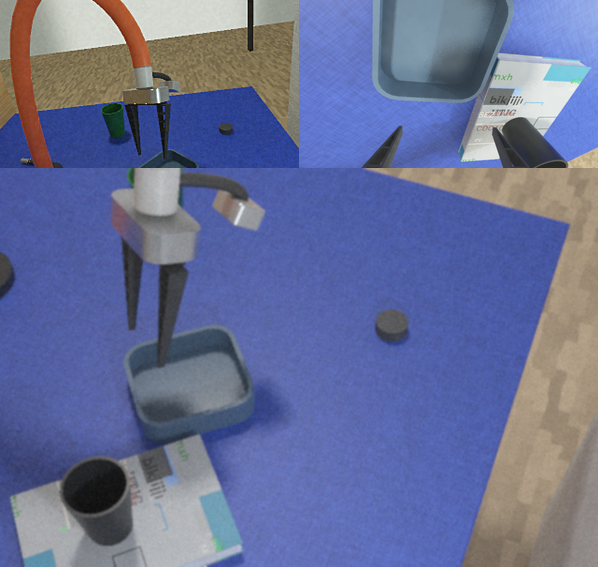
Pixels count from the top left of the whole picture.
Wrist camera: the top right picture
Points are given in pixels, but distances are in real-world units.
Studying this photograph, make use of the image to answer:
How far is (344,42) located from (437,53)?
10.1 centimetres

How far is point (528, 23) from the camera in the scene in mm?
228

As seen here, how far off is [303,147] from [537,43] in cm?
35.8

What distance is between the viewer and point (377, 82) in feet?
0.645

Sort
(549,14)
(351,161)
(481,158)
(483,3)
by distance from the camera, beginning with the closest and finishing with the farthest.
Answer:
1. (483,3)
2. (549,14)
3. (351,161)
4. (481,158)

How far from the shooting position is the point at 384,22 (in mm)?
193

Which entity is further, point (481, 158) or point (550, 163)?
point (481, 158)

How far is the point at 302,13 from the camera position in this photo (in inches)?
6.98

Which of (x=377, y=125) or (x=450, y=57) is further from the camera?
(x=377, y=125)

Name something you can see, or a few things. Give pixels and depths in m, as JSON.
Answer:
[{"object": "cup", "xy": [532, 145], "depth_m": 0.251}, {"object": "tray", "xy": [436, 47], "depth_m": 0.220}, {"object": "book", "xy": [519, 97], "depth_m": 0.271}]

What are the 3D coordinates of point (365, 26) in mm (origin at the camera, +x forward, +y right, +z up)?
(195, -85, 59)

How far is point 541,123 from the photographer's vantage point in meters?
0.320

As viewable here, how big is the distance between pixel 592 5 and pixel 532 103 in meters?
0.144

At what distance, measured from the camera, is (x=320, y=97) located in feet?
0.765

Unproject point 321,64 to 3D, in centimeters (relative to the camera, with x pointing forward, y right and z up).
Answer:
(20.9, -13.9, 2.2)

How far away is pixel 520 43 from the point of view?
24.3cm

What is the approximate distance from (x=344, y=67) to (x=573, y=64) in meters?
0.296

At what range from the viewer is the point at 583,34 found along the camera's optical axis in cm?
25.4
